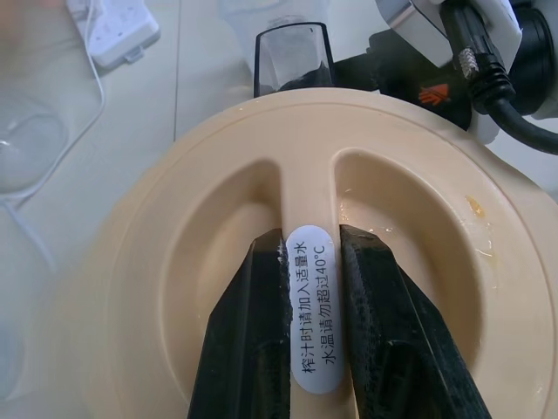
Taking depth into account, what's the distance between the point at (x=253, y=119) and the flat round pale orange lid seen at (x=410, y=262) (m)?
0.07 metres
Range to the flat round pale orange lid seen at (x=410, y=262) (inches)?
4 inches
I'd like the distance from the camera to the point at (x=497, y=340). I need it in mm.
85 millimetres
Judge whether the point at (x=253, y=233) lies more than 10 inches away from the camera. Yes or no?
no
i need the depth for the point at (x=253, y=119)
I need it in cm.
12 centimetres
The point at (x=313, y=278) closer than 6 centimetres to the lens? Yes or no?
no
